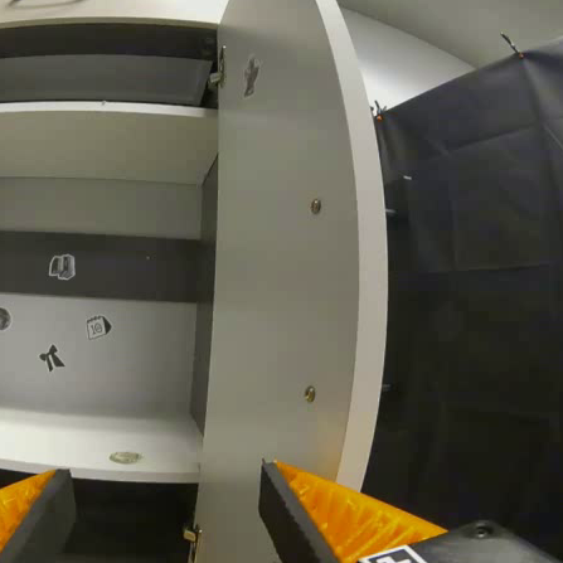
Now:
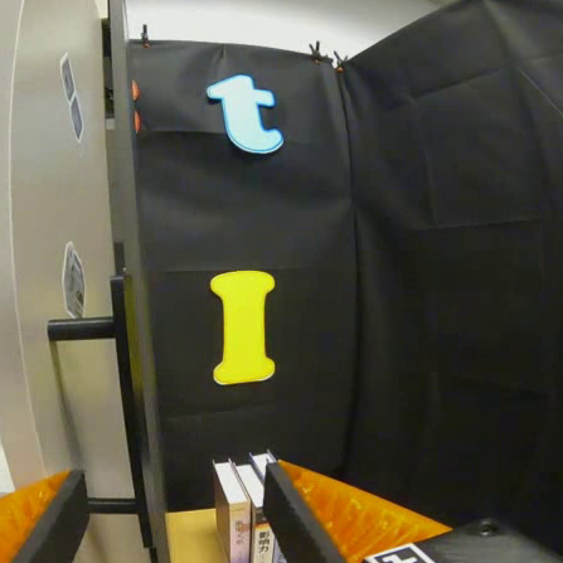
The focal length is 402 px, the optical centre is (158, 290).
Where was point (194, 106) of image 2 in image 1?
hidden
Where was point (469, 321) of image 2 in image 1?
[480, 353]
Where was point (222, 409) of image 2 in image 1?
hidden
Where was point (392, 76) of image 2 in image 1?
[429, 127]
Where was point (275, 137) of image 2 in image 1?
hidden
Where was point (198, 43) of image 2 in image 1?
hidden
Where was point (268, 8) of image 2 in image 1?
hidden
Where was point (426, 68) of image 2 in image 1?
[462, 124]
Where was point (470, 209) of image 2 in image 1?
[489, 252]
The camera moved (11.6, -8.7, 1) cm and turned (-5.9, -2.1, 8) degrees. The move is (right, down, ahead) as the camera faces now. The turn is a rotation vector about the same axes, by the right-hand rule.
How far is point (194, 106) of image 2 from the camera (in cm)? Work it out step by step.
Match in image 1: hidden, so can't triangulate
Depth by eye ≈ 92.9 cm
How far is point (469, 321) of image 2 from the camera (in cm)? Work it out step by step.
Match in image 1: (480, 353)
Lens distortion: too large to triangulate
Depth by eye ≈ 66.5 cm
